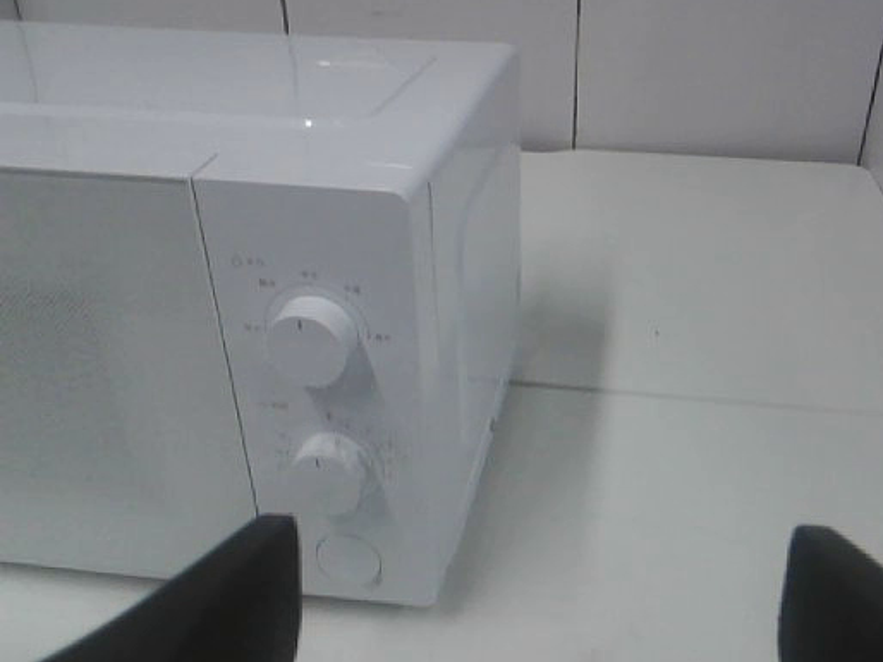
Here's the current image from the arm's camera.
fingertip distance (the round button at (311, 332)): 10.7 in
